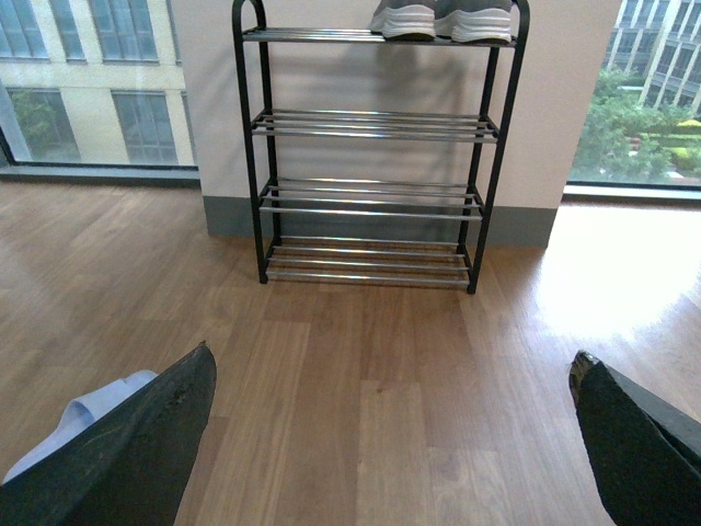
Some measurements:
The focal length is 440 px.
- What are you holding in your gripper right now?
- Nothing is held between your gripper's fingers.
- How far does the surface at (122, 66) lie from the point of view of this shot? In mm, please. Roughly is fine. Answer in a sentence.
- The surface at (122, 66) sits 1458 mm from the camera.
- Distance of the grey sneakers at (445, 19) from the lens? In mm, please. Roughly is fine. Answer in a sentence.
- In this image, the depth of the grey sneakers at (445, 19) is roughly 689 mm.
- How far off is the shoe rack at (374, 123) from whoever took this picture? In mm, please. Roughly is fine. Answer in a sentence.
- The distance between the lens and the shoe rack at (374, 123) is 1030 mm.
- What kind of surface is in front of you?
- A brown wood-look floor
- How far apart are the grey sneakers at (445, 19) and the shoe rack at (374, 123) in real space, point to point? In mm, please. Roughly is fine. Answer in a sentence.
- Measured point to point, the grey sneakers at (445, 19) and the shoe rack at (374, 123) are 358 mm apart.
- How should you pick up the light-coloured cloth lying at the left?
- Pinch a raised fold and lift
